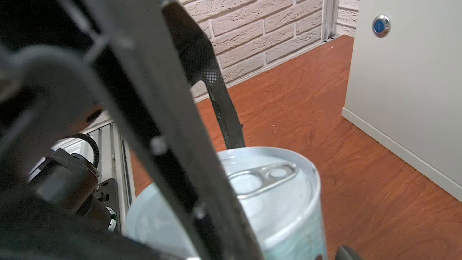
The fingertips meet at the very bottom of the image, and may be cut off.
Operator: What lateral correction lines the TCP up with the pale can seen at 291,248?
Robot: right 1.6 cm
